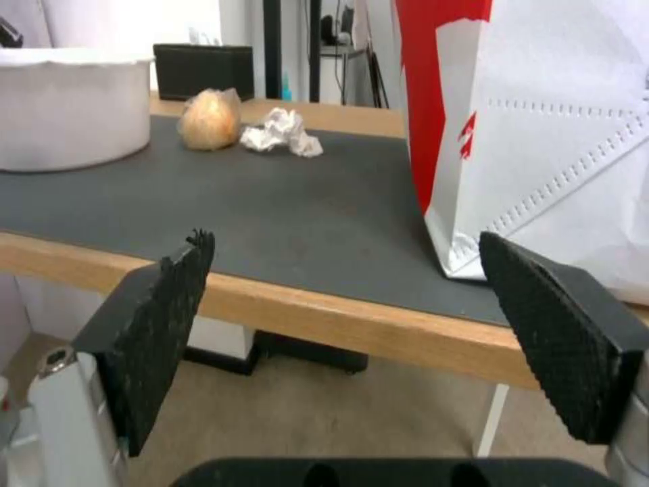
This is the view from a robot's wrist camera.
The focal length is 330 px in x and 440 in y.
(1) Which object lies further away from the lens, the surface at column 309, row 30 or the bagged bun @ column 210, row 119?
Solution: The surface at column 309, row 30
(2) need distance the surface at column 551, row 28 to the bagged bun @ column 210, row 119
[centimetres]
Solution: 40.7 centimetres
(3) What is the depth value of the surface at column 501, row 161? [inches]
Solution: 8.8 inches
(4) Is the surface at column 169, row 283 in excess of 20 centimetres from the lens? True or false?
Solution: False
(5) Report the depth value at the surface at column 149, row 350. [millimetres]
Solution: 85 millimetres
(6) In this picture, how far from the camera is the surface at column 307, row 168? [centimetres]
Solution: 44.7 centimetres
